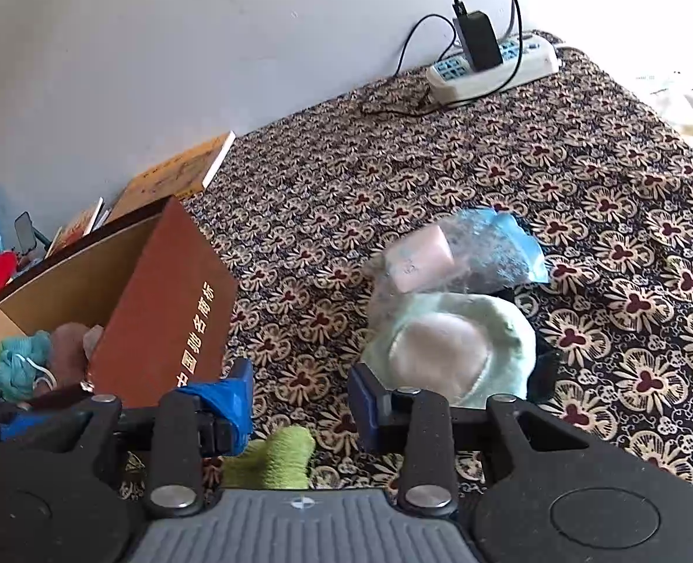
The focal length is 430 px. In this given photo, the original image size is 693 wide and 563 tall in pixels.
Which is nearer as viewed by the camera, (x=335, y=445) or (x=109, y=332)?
(x=109, y=332)

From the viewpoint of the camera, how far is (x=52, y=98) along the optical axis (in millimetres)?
687

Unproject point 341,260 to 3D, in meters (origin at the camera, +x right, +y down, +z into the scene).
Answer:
(-0.004, -0.018, 0.381)

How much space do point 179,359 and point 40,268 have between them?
0.269 meters

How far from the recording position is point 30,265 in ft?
2.763

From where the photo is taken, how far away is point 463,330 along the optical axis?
0.233m

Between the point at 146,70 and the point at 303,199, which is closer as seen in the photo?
the point at 303,199

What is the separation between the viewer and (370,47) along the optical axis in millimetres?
643

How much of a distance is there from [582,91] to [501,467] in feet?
1.594

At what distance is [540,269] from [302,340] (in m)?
0.180

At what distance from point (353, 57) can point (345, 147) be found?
9.12 inches

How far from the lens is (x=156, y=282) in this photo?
287 millimetres

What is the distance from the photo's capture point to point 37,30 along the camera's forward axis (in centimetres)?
58.1

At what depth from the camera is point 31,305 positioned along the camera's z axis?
42.9 cm

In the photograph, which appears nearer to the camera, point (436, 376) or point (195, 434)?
point (195, 434)

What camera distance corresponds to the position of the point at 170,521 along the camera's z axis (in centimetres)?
5.1

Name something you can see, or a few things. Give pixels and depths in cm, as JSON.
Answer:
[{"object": "pink block", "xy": [422, 257], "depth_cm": 28.3}, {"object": "brown box", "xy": [165, 310], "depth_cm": 28.7}, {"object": "pale green soft pouch", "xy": [457, 345], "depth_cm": 22.8}]

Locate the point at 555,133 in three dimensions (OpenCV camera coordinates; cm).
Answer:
(21.1, -14.3, 38.2)
